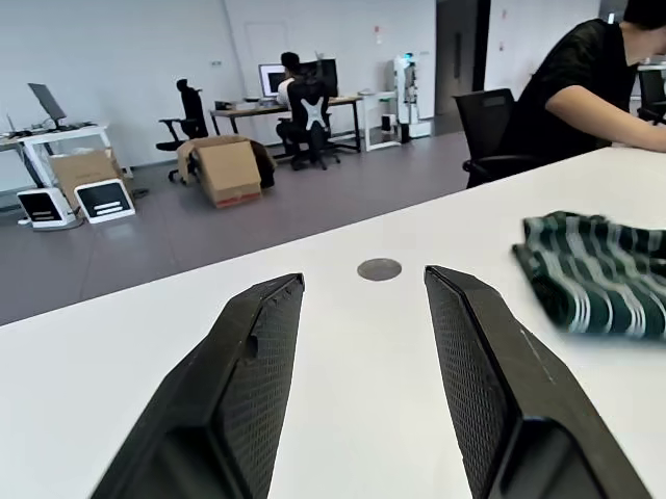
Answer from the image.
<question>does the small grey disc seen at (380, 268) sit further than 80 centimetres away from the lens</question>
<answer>no</answer>
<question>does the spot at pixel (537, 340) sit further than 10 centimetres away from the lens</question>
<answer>no</answer>
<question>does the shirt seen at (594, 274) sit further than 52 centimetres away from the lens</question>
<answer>no</answer>
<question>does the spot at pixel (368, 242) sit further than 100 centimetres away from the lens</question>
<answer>no</answer>
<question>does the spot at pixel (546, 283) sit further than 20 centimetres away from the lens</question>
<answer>yes</answer>
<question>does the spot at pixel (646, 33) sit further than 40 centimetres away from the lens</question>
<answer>yes</answer>
